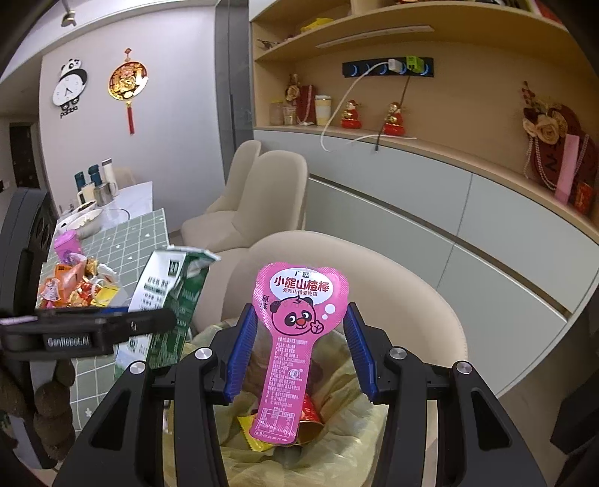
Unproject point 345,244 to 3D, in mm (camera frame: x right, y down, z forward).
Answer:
(56, -9, 281)

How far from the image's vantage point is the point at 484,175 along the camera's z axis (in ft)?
1.25

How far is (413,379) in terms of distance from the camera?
0.06 m

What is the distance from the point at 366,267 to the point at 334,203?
2.178 feet

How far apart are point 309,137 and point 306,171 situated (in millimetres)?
251

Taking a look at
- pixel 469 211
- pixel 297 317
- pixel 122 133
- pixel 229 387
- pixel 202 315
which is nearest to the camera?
pixel 229 387

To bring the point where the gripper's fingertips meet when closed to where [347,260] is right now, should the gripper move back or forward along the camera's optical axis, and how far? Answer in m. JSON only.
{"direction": "forward", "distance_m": 0.139}

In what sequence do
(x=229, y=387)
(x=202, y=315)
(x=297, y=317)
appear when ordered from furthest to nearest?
(x=202, y=315) > (x=297, y=317) > (x=229, y=387)

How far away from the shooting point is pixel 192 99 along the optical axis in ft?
5.20

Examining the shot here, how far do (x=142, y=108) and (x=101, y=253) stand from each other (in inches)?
67.90

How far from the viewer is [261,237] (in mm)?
977

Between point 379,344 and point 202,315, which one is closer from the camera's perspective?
point 379,344

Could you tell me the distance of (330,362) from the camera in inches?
10.73

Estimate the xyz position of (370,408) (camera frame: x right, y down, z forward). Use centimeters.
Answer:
(6.5, 14.5, 17.2)

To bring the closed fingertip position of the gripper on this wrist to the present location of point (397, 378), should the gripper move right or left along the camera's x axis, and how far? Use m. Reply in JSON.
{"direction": "right", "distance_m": 0.032}

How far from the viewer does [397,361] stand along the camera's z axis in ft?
0.23

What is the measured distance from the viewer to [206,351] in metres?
0.08

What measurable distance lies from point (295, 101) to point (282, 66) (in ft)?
0.90

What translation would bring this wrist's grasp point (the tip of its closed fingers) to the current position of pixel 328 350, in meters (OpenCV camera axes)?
(0.034, 0.090, 0.148)

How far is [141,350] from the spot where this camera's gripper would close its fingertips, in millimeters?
129

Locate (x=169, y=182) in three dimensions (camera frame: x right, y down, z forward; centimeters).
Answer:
(-123.5, -65.0, 185.7)

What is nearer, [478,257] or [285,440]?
[285,440]

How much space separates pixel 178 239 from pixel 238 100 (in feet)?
4.53

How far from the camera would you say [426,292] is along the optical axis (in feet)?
0.70

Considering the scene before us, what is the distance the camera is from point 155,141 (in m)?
1.59

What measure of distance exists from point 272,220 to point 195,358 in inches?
32.02

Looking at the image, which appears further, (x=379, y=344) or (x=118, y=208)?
(x=118, y=208)
